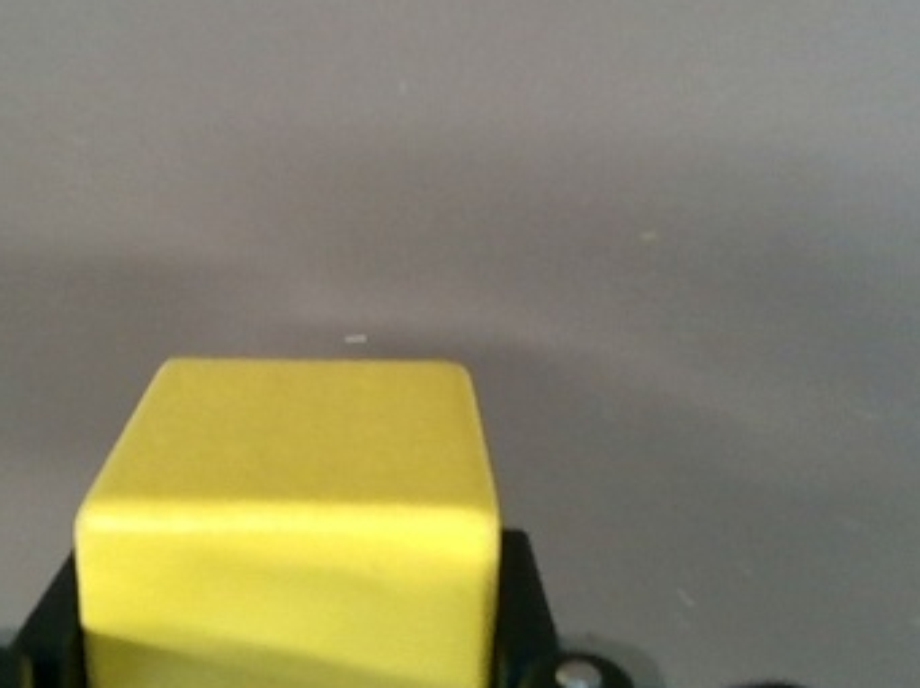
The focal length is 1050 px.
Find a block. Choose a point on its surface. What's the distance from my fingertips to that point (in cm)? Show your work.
Where the fingertips would meet: at (313, 586), depth ≈ 16.4 cm
Block: at (287, 527), depth ≈ 12.3 cm
Forward = object depth − fingertip depth = 12.3 − 16.4 = -4.1 cm
Right of the fingertips ≈ 0.0 cm
Down from the fingertips ≈ -2.2 cm
Total distance = √(forward² + right² + down²) = √((-4.1)² + 0.0² + (-2.2)²) = 4.7 cm
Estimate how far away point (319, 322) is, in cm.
22.2
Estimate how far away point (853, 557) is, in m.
0.233
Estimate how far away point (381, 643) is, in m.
0.125
